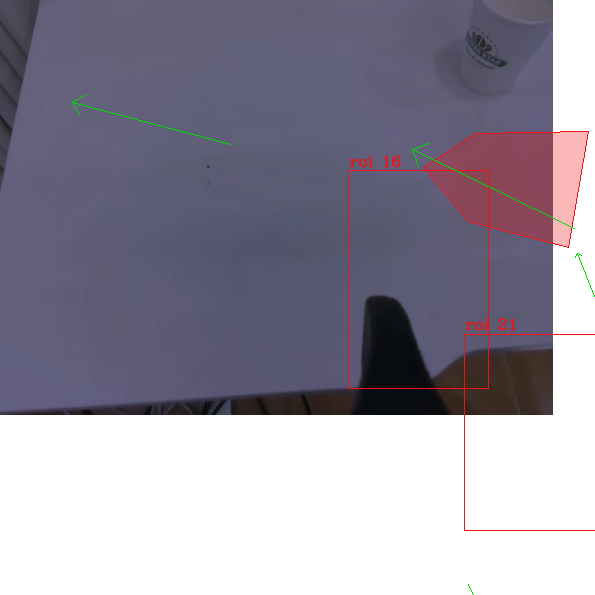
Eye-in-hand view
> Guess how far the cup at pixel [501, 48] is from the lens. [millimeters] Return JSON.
{"estimate_mm": 515}
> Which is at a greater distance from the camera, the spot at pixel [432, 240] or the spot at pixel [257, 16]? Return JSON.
{"estimate": "spot at pixel [257, 16]"}
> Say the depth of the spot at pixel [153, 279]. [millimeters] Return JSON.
{"estimate_mm": 512}
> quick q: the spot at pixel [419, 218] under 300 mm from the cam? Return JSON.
{"estimate": false}
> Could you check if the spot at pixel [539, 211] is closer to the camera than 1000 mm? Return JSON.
{"estimate": true}
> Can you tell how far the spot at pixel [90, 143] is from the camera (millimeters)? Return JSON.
{"estimate_mm": 580}
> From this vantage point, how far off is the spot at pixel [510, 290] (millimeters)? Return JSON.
{"estimate_mm": 494}
